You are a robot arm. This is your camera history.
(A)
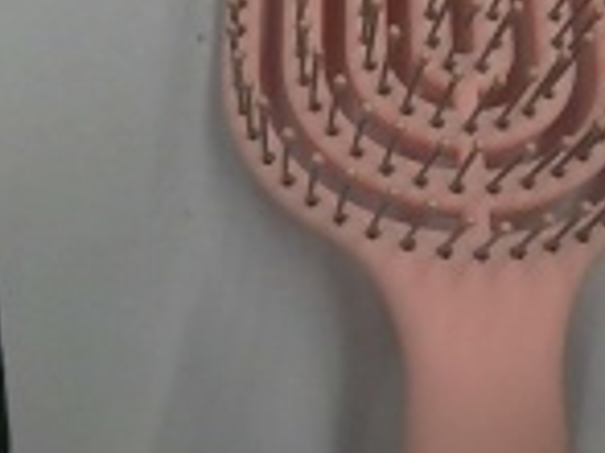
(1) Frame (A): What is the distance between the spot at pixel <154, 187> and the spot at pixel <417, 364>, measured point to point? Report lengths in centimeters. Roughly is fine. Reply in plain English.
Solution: My estimate is 5cm.
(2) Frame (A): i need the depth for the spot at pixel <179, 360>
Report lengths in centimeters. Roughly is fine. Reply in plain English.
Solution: I'd say 13cm.
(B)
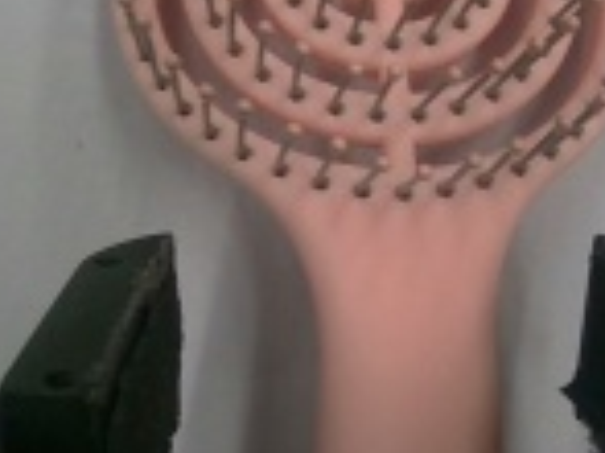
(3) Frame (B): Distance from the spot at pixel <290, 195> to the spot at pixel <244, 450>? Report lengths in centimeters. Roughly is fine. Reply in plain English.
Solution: Approximately 4cm.
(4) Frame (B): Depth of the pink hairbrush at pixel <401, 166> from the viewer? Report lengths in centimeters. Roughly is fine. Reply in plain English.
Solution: It's about 10cm away.
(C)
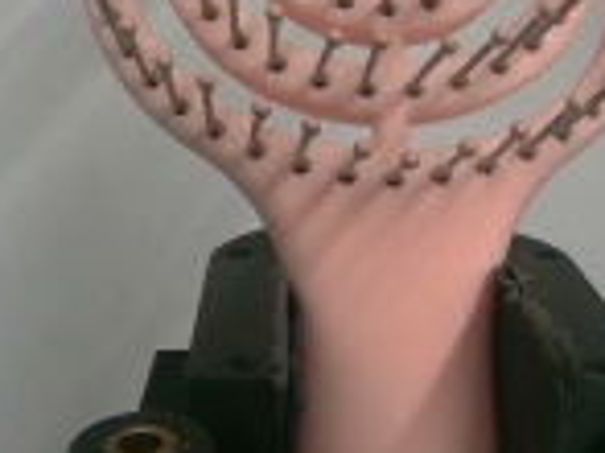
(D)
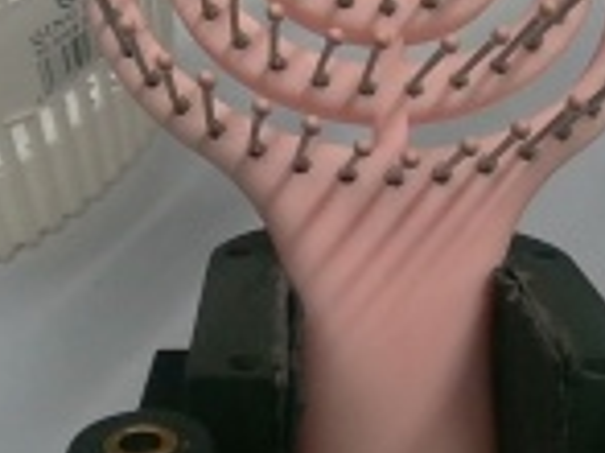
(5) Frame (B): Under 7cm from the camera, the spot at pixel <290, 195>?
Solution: no
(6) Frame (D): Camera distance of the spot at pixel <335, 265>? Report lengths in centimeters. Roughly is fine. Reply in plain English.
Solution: The depth is 8cm.
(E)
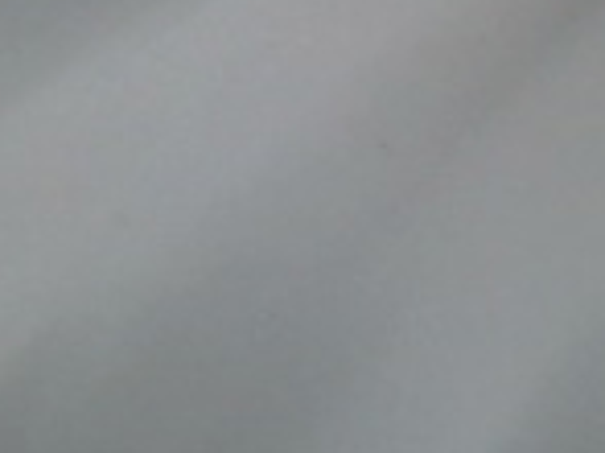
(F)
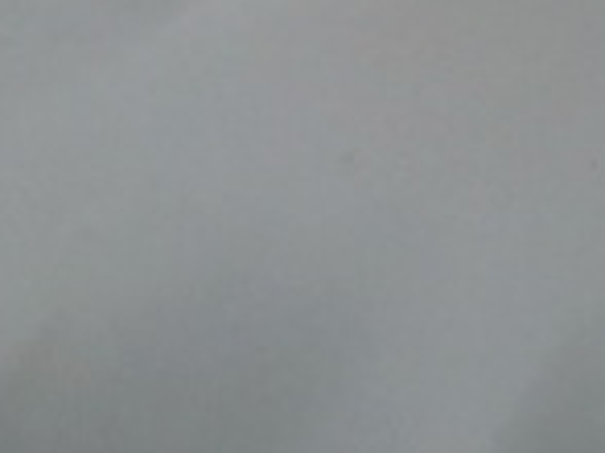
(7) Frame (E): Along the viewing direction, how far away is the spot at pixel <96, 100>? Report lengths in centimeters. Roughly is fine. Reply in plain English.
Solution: 20cm or so.
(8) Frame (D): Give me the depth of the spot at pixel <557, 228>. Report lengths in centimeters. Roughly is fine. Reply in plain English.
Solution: It's about 24cm away.
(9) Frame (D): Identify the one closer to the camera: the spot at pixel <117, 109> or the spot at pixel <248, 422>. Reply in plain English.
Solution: The spot at pixel <248, 422> is nearer.
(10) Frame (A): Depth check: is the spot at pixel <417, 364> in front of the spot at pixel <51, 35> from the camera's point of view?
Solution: yes
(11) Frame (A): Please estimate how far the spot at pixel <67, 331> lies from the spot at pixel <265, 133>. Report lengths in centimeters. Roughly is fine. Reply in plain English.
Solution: About 4cm.
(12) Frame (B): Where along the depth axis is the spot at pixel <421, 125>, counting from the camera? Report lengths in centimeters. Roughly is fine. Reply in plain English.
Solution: I'd estimate 10cm.
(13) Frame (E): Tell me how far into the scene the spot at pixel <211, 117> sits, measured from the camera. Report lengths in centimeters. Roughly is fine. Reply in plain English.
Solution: Maybe 20cm.
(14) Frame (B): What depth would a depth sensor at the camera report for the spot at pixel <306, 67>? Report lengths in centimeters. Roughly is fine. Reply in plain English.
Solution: It's 11cm away.
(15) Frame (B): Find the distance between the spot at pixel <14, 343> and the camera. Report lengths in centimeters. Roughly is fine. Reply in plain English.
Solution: Approximately 12cm.
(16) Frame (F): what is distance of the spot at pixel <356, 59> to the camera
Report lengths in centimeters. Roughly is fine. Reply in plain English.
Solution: The camera is 22cm from the spot at pixel <356, 59>.
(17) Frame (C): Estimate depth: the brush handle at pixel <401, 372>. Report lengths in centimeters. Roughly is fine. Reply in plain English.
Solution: Roughly 8cm.
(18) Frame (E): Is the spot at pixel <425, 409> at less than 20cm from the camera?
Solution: yes
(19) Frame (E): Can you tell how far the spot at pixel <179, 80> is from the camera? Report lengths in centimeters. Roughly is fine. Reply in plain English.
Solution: Close to 21cm.
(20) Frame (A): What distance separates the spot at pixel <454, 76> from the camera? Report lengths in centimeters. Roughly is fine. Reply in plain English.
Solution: Roughly 13cm.
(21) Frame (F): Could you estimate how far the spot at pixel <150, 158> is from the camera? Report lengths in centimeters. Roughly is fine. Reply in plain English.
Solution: 20cm from the camera.
